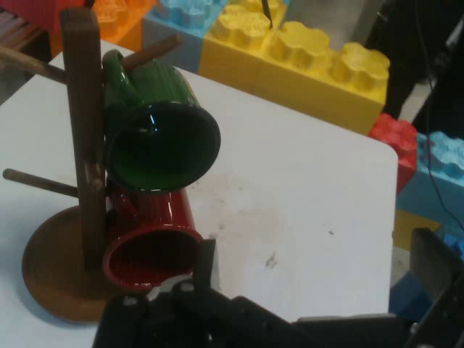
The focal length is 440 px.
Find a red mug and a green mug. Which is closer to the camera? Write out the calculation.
Red mug: at (154, 237), depth ≈ 50.2 cm
Green mug: at (163, 141), depth ≈ 38.8 cm
Depths: 38.8 < 50.2
Closer to the camera: green mug
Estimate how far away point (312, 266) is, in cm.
56.7
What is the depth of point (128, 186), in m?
0.351
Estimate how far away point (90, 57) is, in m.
0.293
